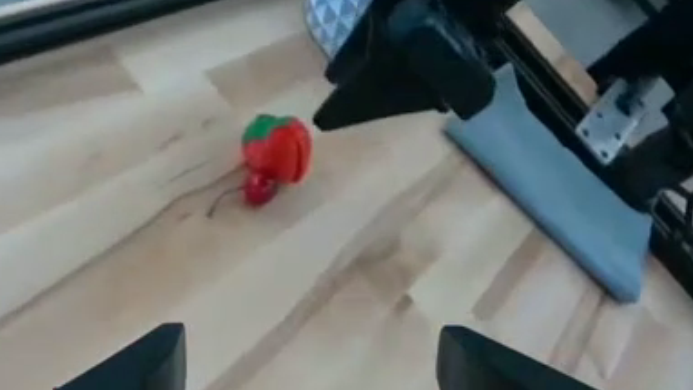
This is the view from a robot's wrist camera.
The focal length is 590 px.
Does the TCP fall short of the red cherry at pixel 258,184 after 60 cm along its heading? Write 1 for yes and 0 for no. 0
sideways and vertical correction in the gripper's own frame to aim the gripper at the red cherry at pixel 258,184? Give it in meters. Left by 0.013 m and down by 0.038 m
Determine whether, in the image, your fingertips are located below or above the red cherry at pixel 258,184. Below
